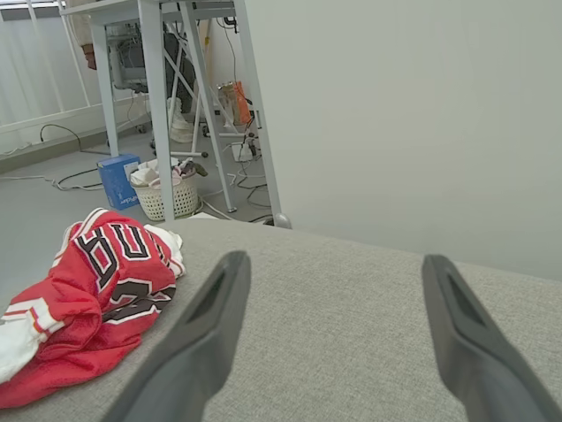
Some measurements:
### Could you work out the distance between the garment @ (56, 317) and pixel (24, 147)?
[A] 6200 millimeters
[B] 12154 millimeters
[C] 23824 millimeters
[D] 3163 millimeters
[D]

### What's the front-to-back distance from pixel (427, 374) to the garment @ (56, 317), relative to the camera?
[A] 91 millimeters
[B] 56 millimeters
[B]

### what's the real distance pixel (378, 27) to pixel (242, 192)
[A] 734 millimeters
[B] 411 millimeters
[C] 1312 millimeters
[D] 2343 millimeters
[C]

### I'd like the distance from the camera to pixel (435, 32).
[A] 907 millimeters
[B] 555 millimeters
[B]

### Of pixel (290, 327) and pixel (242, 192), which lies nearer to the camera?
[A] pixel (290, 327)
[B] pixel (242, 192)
[A]

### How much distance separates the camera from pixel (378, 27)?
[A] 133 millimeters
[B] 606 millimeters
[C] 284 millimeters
[B]

